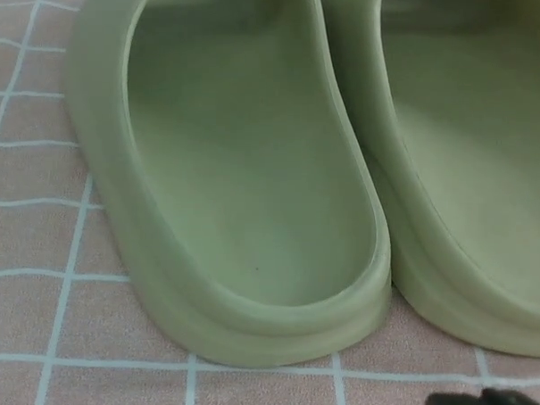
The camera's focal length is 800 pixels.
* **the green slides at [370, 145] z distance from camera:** 31 cm
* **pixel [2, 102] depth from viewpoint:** 38 cm
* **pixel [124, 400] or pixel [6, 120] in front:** Pixel [124, 400]
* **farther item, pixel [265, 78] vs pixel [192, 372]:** Pixel [265, 78]
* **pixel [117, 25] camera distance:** 32 cm
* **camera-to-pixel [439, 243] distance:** 27 cm
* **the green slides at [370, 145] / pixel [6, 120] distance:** 17 cm
